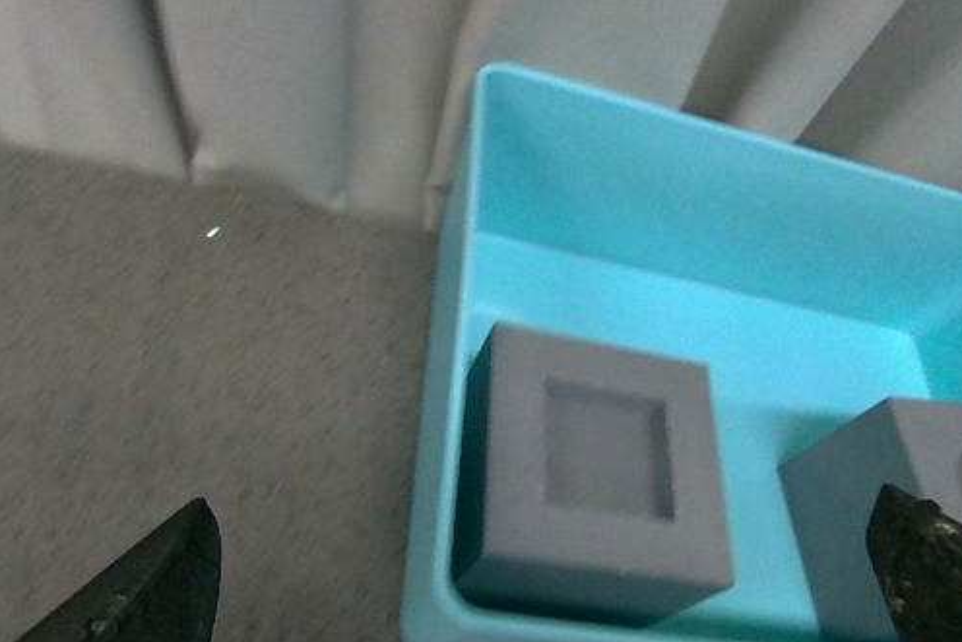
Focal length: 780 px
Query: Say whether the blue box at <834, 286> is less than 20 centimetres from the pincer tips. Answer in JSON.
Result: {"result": false}
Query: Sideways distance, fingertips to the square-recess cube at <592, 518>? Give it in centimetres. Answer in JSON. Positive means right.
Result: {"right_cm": 3.4}
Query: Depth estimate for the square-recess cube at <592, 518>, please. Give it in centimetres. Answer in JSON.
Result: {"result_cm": 25.9}
